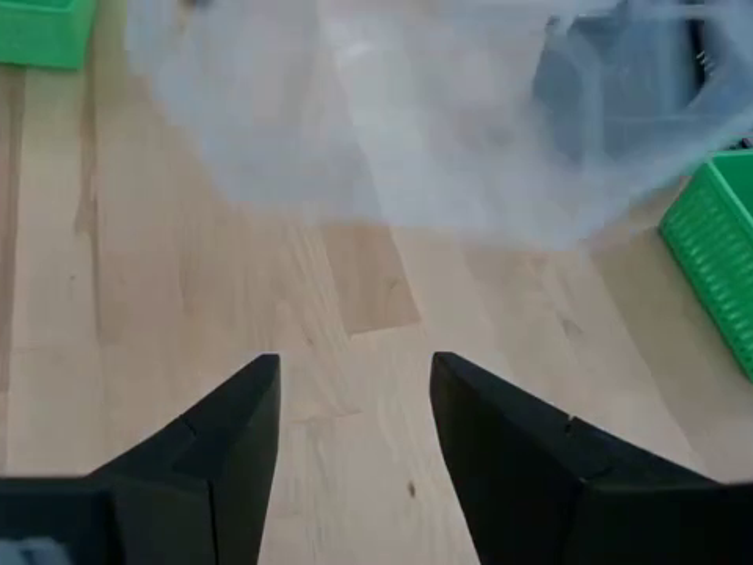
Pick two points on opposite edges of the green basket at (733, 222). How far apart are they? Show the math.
Actual size ≈ 13.0 cm
Edges: (732, 151), (732, 352)
Size in pixels = 352 - 151 = 201 px
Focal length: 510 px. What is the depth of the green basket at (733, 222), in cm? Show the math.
Distance = focal length × actual size / size in pixels = 510 × 13.0 / 201 = 33.0 cm
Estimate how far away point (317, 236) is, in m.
0.33
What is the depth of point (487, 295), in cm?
32.7
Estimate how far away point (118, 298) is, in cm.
29.4
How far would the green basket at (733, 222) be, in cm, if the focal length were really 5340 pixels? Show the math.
Distance = focal length × actual size / size in pixels = 5340 × 13.0 / 201 = 345.4 cm
